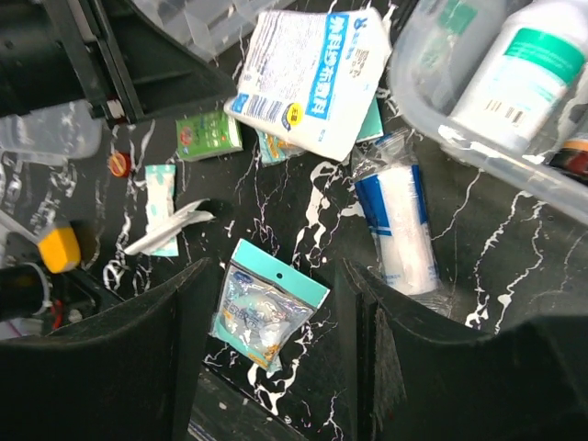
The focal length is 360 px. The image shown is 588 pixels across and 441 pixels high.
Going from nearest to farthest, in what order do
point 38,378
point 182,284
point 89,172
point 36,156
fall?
point 38,378 → point 182,284 → point 89,172 → point 36,156

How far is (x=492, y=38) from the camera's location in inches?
8.56

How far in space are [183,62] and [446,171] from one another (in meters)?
0.19

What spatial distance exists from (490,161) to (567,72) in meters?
0.10

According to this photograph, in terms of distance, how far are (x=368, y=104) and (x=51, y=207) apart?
16.12 inches

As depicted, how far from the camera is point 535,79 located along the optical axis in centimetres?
17.2

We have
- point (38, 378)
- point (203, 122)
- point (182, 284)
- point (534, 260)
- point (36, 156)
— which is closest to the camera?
point (38, 378)

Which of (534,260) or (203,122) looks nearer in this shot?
(534,260)

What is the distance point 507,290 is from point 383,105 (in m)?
0.14

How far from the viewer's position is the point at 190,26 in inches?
11.60

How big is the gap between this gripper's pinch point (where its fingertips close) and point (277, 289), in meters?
0.14

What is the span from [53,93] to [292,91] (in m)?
0.15

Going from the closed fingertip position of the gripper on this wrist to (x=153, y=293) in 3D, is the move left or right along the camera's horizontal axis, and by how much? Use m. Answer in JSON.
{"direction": "left", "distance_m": 0.032}

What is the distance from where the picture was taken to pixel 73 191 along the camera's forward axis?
1.373 ft

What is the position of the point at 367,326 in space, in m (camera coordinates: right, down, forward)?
(0.018, 0.025, 0.089)

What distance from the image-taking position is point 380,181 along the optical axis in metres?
0.23

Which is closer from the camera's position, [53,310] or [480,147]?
[480,147]

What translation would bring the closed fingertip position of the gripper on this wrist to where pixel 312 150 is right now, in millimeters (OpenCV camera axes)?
(20, -65, 87)

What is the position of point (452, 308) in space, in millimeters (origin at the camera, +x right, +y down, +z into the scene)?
(104, 56, 237)

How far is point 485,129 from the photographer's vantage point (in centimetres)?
18.1

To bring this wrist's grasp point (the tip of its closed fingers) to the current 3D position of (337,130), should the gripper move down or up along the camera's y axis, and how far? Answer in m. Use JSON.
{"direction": "up", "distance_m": 0.076}

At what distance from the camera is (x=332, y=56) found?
0.781ft

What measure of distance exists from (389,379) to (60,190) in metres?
0.47

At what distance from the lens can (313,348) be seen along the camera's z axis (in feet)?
0.94

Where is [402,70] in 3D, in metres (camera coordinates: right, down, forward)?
(0.039, -0.055, 0.128)

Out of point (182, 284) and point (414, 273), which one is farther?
point (414, 273)

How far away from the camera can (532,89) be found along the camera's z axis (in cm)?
17.3
